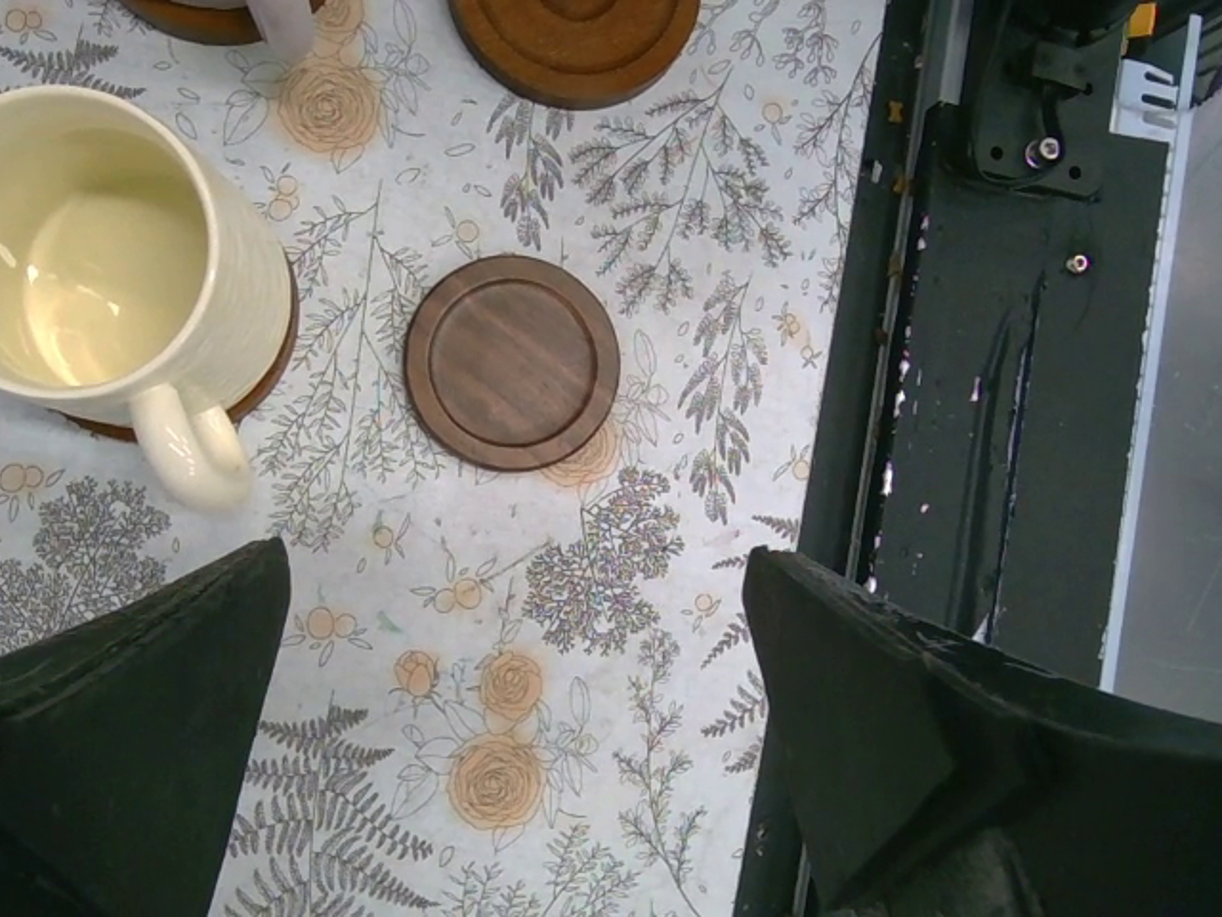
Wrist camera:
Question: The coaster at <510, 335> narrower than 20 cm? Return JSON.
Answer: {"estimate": true}

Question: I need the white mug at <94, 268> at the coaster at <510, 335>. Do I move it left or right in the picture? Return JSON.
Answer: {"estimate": "right"}

